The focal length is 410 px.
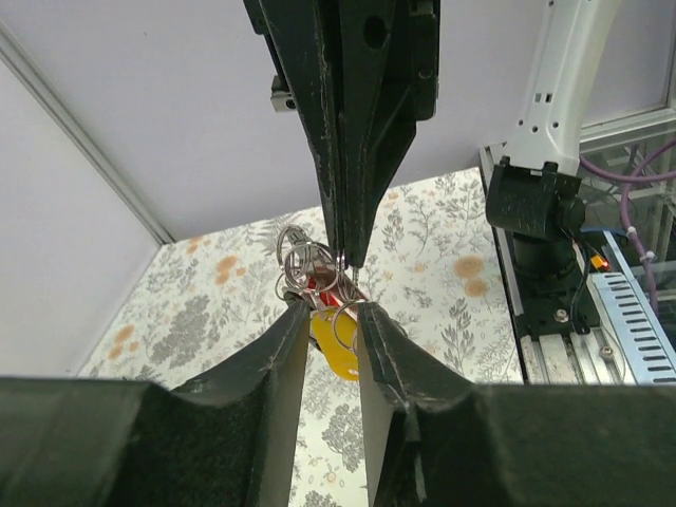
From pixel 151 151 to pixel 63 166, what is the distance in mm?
162

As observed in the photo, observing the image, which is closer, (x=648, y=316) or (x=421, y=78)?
(x=421, y=78)

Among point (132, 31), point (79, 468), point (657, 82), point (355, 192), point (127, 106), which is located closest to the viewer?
point (79, 468)

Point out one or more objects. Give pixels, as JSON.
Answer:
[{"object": "yellow key", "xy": [340, 341]}]

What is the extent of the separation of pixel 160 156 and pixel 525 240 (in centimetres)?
72.3

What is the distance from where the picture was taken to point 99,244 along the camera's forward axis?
2.718 feet

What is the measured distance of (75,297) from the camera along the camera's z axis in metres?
0.76

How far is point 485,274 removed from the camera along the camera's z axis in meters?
0.53

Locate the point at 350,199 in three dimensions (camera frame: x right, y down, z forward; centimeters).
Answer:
(0.3, -2.1, 14.7)

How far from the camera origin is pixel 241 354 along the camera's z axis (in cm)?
9.3

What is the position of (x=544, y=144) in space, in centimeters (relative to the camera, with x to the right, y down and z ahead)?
(19.6, -11.1, 39.2)

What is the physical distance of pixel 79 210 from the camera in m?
0.80

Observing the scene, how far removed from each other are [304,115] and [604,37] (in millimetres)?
370

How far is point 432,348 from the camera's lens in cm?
48.0

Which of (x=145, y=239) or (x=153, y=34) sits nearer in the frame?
(x=153, y=34)

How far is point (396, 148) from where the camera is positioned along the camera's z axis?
181 mm

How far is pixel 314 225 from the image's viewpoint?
2.520 ft

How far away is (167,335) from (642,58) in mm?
868
